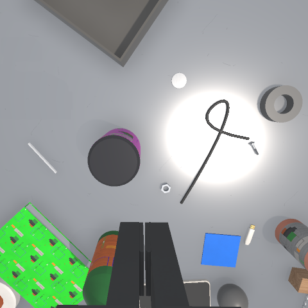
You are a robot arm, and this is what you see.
Say the depth of the coin at 179,80. Answer in mm. Reply in plain English. Close to 415 millimetres.
So how far away from us is the bottle at 101,270 in this picture (mm)? Reply in plain English. Roughly 353 millimetres from the viewpoint.
Give an estimate of the distance between the bolt at 254,148 and the nut at 166,190. Answer in mm. Reply in plain English. Close to 173 millimetres.
Which one is more distant from the lens: the bolt at 254,148 or the can at 115,157? Reply in plain English. I think the bolt.
Looking at this photo, what's the depth of the surface at 194,5 (mm)? Reply in plain English. 395 millimetres.
what depth is the nut at 166,190 at
Answer in mm. Reply in plain English. The camera is 450 millimetres from the nut at 166,190.
